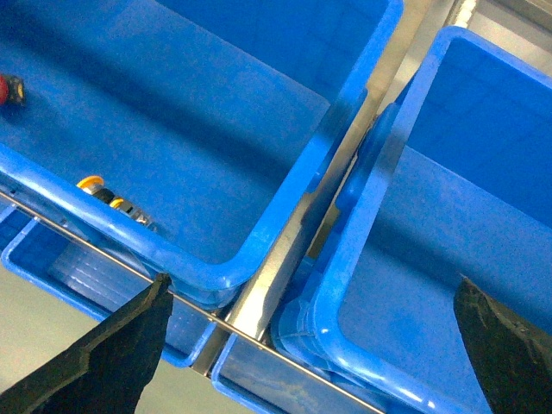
The blue box at (285, 198) is located one hundred sixteen millimetres from the end effector's fingertips.
To face the red button at (8, 89) head-on, the hand should translate three hundred five millimetres left and five millimetres up.
The forward distance from the fingertips along the gripper's pointing direction to the red button at (8, 89) is three hundred two millimetres.
